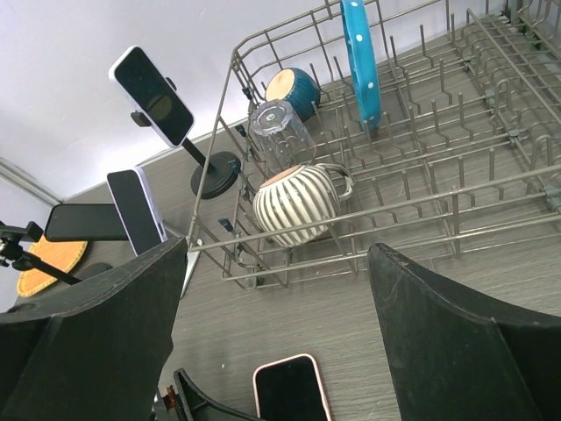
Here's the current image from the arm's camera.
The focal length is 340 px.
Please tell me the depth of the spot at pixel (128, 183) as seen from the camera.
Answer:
Estimated at 19.4 in.
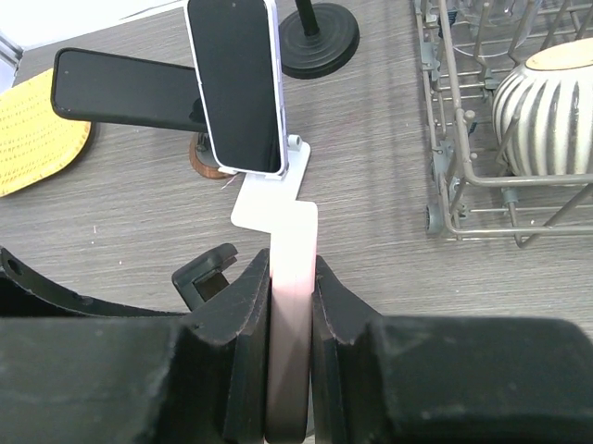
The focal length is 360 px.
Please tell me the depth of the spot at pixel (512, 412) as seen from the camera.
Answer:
Estimated at 1.1 in.
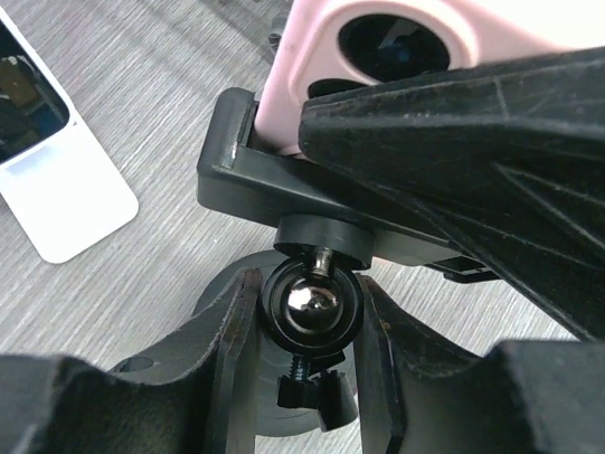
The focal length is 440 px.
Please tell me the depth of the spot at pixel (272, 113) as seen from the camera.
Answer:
Estimated at 3.6 in.
